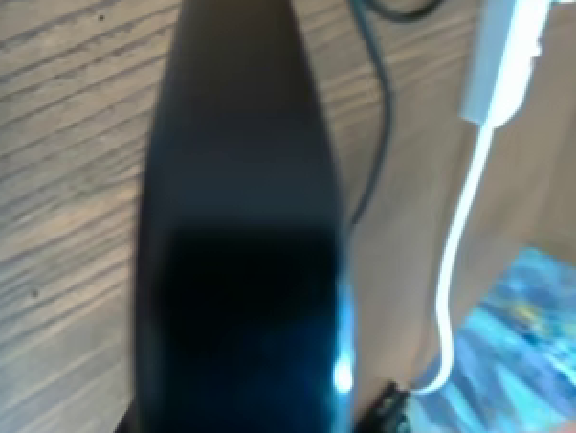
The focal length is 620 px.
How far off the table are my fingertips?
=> The drop is 10.4 cm.
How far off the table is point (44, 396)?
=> Its height is 0.0 cm.
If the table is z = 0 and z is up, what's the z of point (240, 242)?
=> Its height is 11.9 cm.
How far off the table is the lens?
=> The camera is at 14.6 cm.
